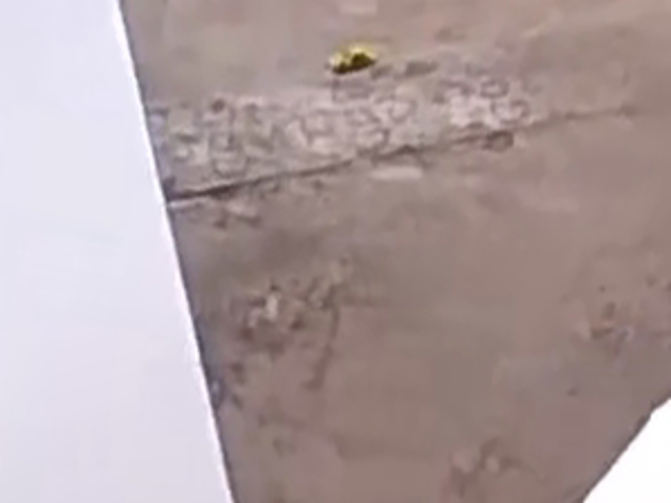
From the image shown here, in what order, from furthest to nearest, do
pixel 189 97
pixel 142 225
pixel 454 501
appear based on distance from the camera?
pixel 189 97, pixel 454 501, pixel 142 225

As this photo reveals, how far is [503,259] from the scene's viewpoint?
1635mm

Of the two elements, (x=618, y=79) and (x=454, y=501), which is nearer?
(x=454, y=501)

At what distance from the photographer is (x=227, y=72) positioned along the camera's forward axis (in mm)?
1767

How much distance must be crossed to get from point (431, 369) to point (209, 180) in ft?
1.06

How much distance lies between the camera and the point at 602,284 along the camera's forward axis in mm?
1591

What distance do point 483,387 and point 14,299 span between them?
0.98 metres

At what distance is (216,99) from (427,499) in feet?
1.73

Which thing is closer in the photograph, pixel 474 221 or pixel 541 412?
pixel 541 412

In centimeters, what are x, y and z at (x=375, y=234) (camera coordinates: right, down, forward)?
(3.8, -1.5, 166.3)

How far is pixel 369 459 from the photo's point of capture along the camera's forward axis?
55.68 inches

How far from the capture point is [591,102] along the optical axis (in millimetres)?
1790

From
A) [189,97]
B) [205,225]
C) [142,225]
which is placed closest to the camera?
[142,225]

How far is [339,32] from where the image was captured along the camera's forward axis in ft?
6.08

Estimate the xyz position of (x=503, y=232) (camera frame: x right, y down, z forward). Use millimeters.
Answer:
(157, -17, 1660)

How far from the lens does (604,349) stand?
153.2cm

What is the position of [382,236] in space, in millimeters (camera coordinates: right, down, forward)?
(44, -13, 1658)

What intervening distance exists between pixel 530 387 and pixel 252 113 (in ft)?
1.45

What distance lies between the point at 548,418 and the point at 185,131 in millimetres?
488

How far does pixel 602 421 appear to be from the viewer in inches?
57.91

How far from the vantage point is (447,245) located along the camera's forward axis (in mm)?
1648

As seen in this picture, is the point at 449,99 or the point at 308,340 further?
the point at 449,99

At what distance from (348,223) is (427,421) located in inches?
10.92
